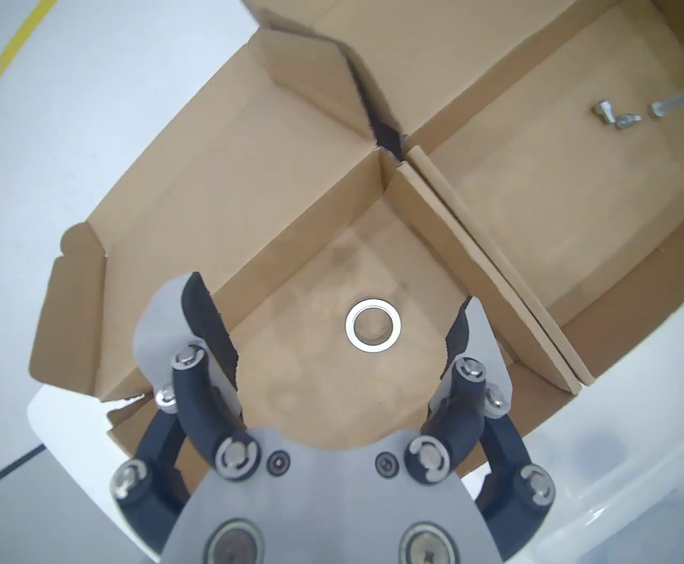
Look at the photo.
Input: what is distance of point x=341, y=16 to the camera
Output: 22.2 cm
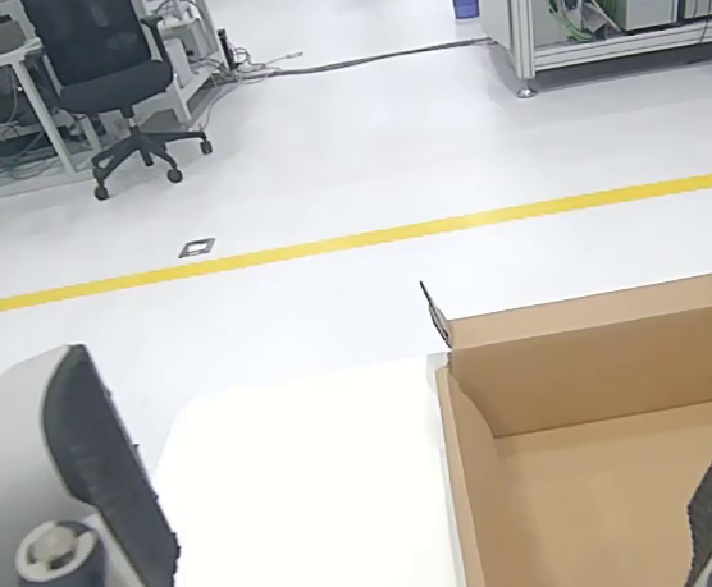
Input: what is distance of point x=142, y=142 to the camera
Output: 315.2 cm
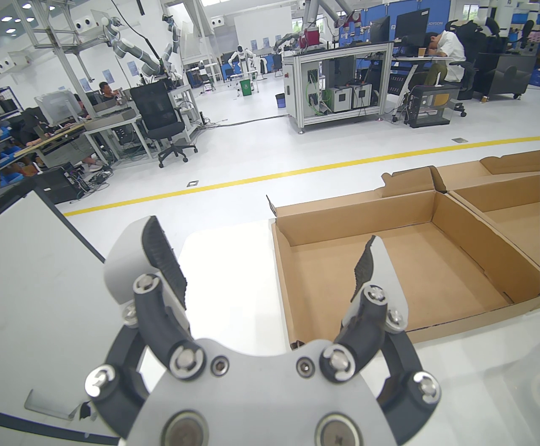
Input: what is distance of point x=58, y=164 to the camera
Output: 261.4 cm
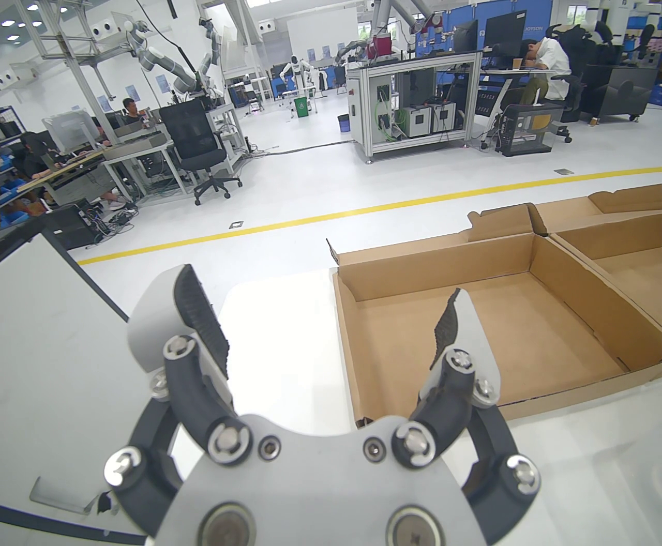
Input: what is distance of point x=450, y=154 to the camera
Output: 268.1 cm
